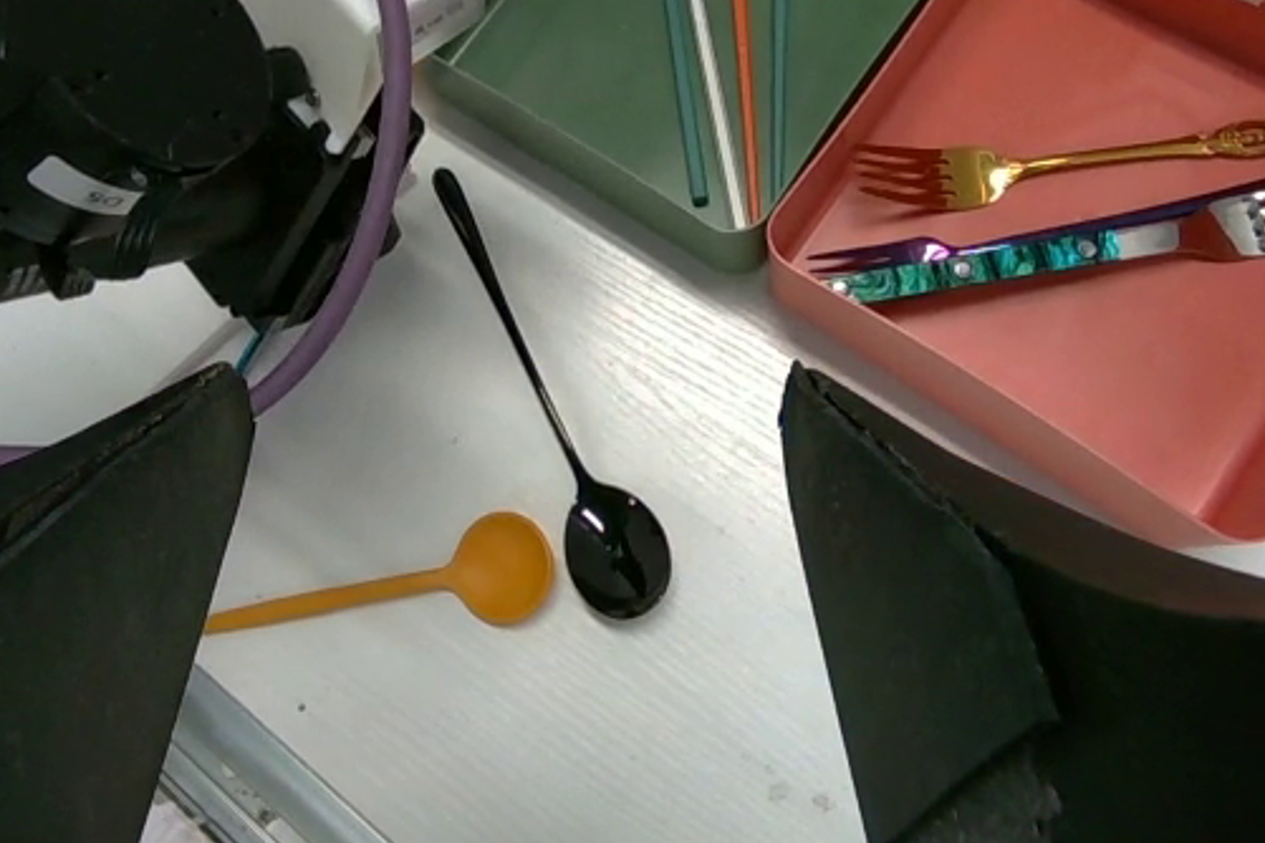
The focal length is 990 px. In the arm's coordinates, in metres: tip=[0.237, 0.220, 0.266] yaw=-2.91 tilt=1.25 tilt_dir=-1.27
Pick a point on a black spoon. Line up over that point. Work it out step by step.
Black spoon: pixel (619, 561)
Spot straight below the gripper: (665, 544)
Error right in the picture ~ -0.017 m
Error up in the picture ~ -0.006 m
Picture right, in the arm's axes = (cos(yaw), sin(yaw)) = (cos(-2.91), sin(-2.91)) = (-0.973, -0.230)
Picture up, in the arm's axes = (-sin(yaw), cos(yaw)) = (0.230, -0.973)
Move = error right * picture right + error up * picture up = -0.017 * (-0.973, -0.230) + (-0.006) * (0.230, -0.973) = (0.015, 0.010) m
New position = tip + move = (0.237, 0.220) + (0.015, 0.010) = (0.252, 0.230) m
Distance to move = sqrt(0.015**2 + 0.010**2) = 0.018 m
Lined up before the move (within 0.02 m)? 0.018 < 0.02, so yes
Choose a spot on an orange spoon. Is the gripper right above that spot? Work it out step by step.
Orange spoon: pixel (501, 569)
Spot straight below the gripper: (665, 544)
Error right in the picture ~ -0.063 m
Error up in the picture ~ -0.008 m
Picture right, in the arm's axes = (cos(yaw), sin(yaw)) = (cos(-2.91), sin(-2.91)) = (-0.973, -0.230)
Picture up, in the arm's axes = (-sin(yaw), cos(yaw)) = (0.230, -0.973)
Move = error right * picture right + error up * picture up = -0.063 * (-0.973, -0.230) + (-0.008) * (0.230, -0.973) = (0.059, 0.022) m
New position = tip + move = (0.237, 0.220) + (0.059, 0.022) = (0.296, 0.242) m
Distance to move = sqrt(0.059**2 + 0.022**2) = 0.063 m
Lined up (within 0.02 m)? 0.063 >= 0.02, so no
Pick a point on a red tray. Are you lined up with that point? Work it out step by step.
Red tray: pixel (1114, 11)
Spot straight below the gripper: (665, 544)
Error right in the picture ~ 0.195 m
Error up in the picture ~ 0.215 m
Picture right, in the arm's axes = (cos(yaw), sin(yaw)) = (cos(-2.91), sin(-2.91)) = (-0.973, -0.230)
Picture up, in the arm's axes = (-sin(yaw), cos(yaw)) = (0.230, -0.973)
Move = error right * picture right + error up * picture up = 0.195 * (-0.973, -0.230) + 0.215 * (0.230, -0.973) = (-0.140, -0.254) m
New position = tip + move = (0.237, 0.220) + (-0.140, -0.254) = (0.097, -0.034) m
Distance to move = sqrt((-0.140)**2 + (-0.254)**2) = 0.290 m
Lined up (within 0.02 m)? 0.290 >= 0.02, so no
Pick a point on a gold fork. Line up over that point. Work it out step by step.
Gold fork: pixel (935, 177)
Spot straight below the gripper: (665, 544)
Error right in the picture ~ 0.113 m
Error up in the picture ~ 0.143 m
Picture right, in the arm's axes = (cos(yaw), sin(yaw)) = (cos(-2.91), sin(-2.91)) = (-0.973, -0.230)
Picture up, in the arm's axes = (-sin(yaw), cos(yaw)) = (0.230, -0.973)
Move = error right * picture right + error up * picture up = 0.113 * (-0.973, -0.230) + 0.143 * (0.230, -0.973) = (-0.077, -0.165) m
New position = tip + move = (0.237, 0.220) + (-0.077, -0.165) = (0.160, 0.055) m
Distance to move = sqrt((-0.077)**2 + (-0.165)**2) = 0.182 m
Lined up before the move (within 0.02 m)? 0.182 >= 0.02, so no
